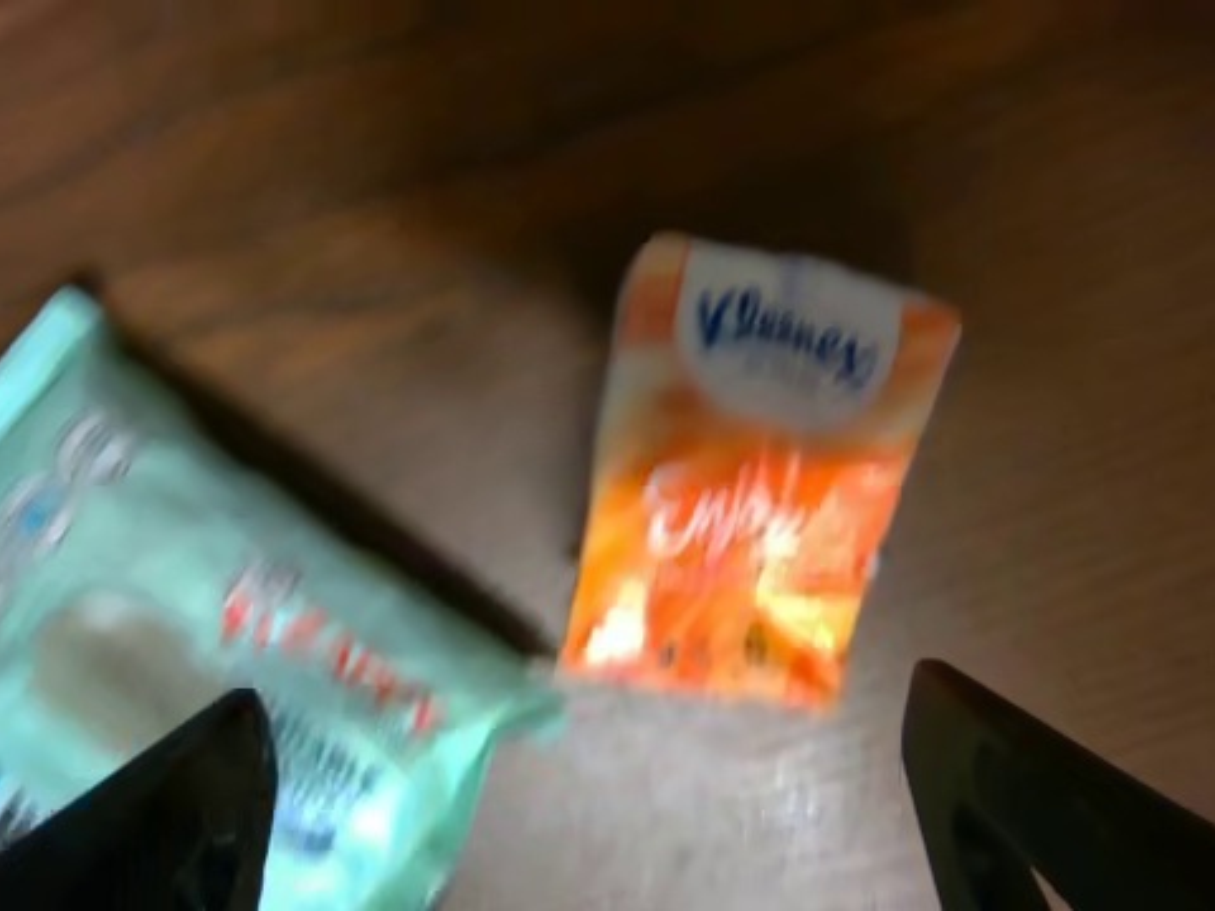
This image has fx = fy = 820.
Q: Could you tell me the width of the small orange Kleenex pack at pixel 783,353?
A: approx. 4.8 centimetres
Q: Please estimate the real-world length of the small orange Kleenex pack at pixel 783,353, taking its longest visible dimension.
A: approx. 7.3 centimetres
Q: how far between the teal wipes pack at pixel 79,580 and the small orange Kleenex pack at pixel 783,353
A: approx. 12.3 centimetres
